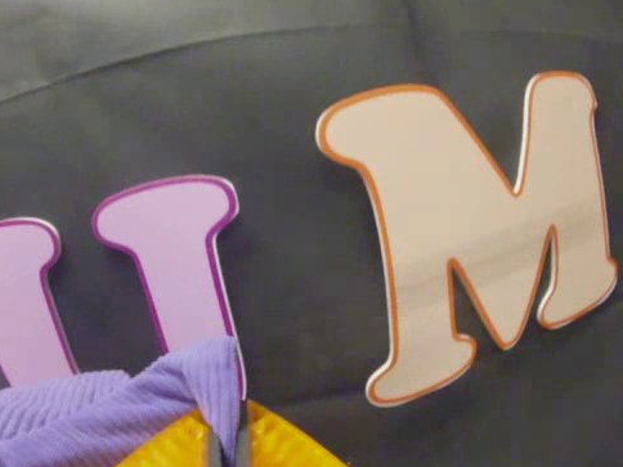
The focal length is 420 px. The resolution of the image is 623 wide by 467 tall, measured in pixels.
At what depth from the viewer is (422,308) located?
35.9 centimetres

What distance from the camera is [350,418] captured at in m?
0.36

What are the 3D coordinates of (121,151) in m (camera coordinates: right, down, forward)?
(-0.159, -0.081, 0.318)

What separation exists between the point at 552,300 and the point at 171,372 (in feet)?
1.35

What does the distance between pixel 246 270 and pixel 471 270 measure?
0.20 metres

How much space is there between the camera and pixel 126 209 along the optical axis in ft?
1.04

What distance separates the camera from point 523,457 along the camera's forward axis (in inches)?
15.89

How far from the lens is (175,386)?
0.13 meters

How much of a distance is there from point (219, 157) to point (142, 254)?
4.43 inches

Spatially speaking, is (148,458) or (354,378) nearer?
(148,458)

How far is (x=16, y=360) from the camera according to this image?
28.8 centimetres

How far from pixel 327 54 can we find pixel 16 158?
1.009 ft

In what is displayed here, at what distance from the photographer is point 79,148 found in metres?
0.31

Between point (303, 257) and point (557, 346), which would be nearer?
point (303, 257)

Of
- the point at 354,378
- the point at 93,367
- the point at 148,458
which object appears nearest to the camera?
the point at 148,458

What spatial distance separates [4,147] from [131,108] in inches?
5.26

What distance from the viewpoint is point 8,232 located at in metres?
0.29

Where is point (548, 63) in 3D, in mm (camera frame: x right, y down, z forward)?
(287, -214, 382)

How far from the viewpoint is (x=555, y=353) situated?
1.323ft

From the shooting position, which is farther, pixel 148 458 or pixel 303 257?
pixel 303 257

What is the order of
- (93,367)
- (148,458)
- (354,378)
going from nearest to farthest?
(148,458)
(93,367)
(354,378)

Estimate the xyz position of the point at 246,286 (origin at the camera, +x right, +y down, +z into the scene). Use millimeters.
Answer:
(-53, 50, 339)

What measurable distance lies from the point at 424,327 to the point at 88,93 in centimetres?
39.0
